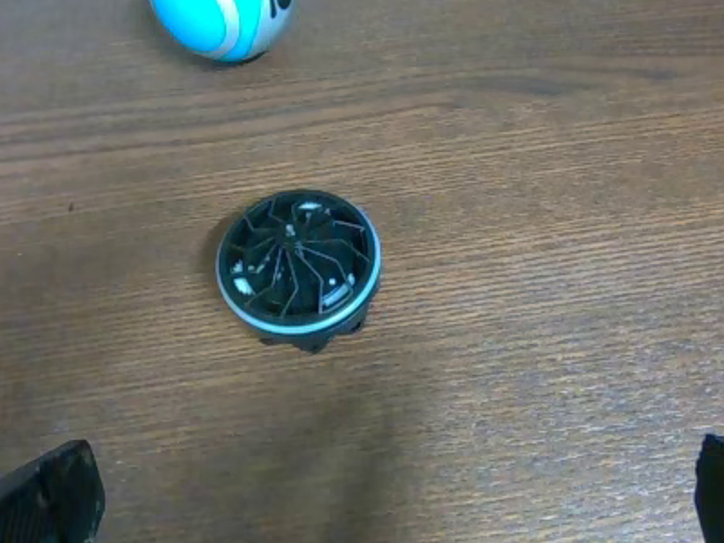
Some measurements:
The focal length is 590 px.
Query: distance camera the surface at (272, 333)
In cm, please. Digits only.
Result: 18.0
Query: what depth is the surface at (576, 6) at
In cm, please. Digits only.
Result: 27.3
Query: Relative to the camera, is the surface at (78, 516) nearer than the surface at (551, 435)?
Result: yes
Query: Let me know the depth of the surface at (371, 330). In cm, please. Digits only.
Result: 19.9
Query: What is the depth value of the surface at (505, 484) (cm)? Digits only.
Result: 17.4
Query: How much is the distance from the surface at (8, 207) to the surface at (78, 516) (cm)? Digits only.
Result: 17.9
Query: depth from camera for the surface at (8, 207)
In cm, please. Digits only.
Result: 23.2
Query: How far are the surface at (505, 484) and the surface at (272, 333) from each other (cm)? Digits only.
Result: 8.3
